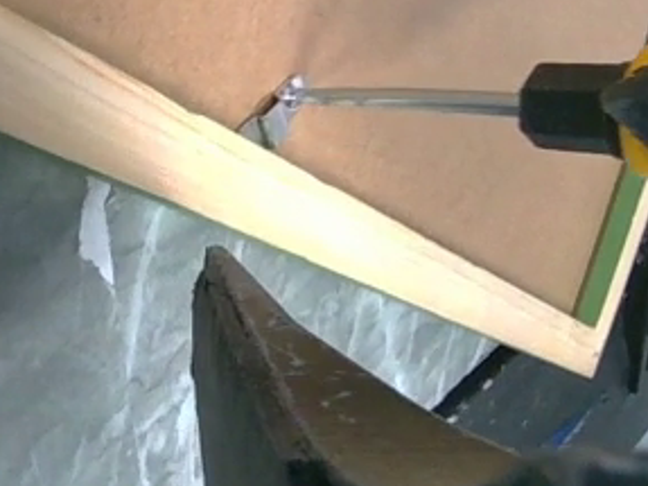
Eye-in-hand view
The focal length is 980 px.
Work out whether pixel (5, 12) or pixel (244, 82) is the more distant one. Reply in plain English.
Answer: That's pixel (244, 82).
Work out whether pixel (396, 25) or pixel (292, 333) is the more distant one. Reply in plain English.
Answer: I think pixel (396, 25).
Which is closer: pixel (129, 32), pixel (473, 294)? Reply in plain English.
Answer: It's pixel (129, 32).
